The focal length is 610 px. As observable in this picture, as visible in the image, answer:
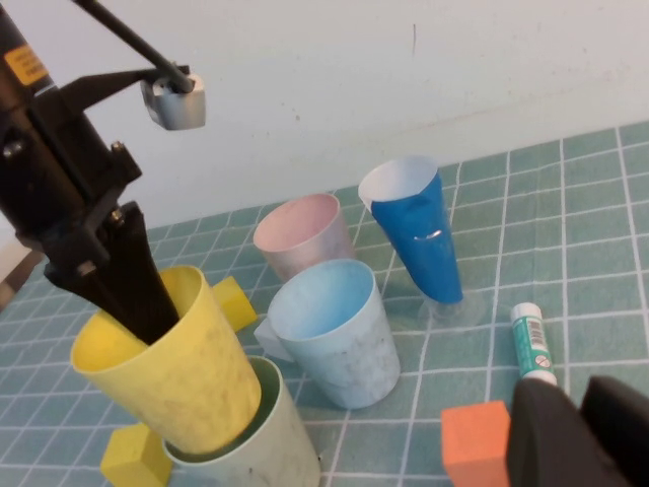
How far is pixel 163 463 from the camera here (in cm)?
42.9

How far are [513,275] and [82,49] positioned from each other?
0.49 m

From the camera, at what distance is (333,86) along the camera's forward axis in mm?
588

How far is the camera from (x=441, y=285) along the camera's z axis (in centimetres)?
41.5

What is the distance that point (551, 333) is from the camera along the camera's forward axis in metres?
0.39

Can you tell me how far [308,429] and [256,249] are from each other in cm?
25.8

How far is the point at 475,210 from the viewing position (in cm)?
52.4

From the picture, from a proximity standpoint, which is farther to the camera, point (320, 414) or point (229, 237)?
point (229, 237)

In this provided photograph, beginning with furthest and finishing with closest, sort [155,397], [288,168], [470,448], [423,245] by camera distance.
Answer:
[288,168] → [423,245] → [470,448] → [155,397]

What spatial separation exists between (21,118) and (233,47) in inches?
15.10

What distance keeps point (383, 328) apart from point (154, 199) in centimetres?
45.5

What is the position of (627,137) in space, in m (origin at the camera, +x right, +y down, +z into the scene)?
(0.260, -0.096, 0.519)

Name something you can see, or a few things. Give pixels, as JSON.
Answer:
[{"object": "pink cup", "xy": [302, 236]}]

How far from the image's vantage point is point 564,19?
0.49 m

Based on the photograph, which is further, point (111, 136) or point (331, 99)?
point (111, 136)

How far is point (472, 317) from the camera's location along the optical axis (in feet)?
1.41

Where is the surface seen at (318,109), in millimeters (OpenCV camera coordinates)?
(2, -142, 608)

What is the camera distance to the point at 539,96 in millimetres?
539
